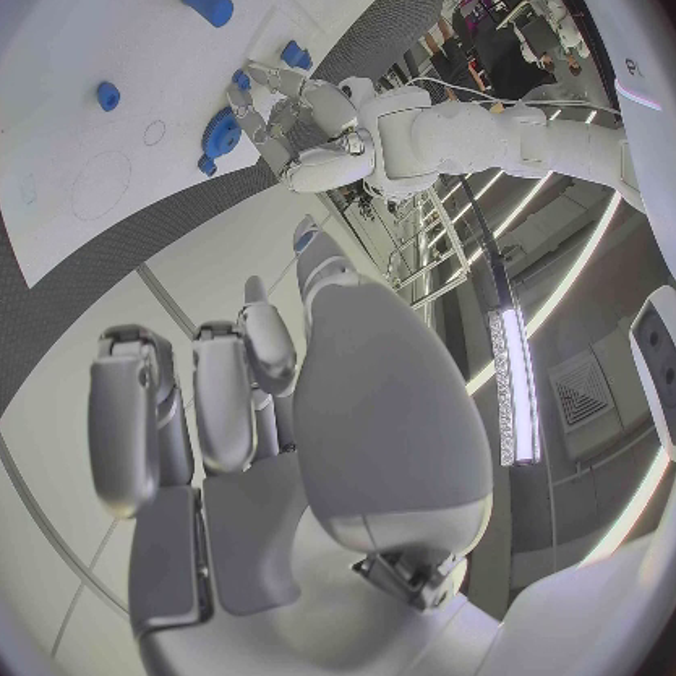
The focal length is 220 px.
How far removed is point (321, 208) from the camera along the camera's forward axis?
1.21 metres

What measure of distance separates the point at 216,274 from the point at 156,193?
0.93m

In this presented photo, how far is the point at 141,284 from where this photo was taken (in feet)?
2.43

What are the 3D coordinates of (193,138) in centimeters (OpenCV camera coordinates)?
(-16.0, -18.1, 17.1)

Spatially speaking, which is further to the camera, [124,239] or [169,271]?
[169,271]

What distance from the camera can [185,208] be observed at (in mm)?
269

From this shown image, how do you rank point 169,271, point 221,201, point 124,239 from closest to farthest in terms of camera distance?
point 124,239 → point 221,201 → point 169,271

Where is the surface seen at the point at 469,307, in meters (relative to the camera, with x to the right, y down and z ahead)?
(1.713, -0.294, 2.568)

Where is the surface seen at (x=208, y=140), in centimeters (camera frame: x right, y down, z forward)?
(-14.6, -18.3, 18.1)

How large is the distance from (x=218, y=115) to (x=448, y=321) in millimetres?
3015

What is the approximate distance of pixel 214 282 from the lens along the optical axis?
1007 mm

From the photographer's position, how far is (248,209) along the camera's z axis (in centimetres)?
98.8

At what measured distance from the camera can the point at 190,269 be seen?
0.92 metres

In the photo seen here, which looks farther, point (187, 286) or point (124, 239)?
point (187, 286)

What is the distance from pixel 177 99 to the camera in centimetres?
11.3

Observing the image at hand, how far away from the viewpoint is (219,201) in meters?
0.37

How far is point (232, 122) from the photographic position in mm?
188

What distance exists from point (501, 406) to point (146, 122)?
2.534 ft

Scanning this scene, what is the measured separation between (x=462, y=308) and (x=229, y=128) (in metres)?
3.03

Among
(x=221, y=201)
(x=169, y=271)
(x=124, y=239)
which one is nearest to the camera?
(x=124, y=239)

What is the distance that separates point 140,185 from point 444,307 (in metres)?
3.25

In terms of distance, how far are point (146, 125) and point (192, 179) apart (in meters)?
0.13
